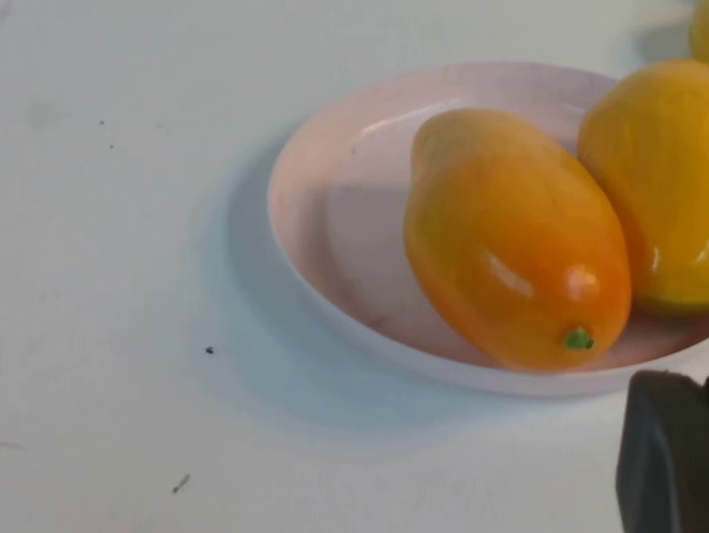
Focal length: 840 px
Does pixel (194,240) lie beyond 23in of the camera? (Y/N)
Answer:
N
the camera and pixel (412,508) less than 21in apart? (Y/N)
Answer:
Y
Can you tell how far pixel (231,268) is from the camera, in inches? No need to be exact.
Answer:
12
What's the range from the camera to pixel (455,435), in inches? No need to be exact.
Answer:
10
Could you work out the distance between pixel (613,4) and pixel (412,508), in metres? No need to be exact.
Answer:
0.34
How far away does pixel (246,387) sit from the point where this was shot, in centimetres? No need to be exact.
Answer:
27
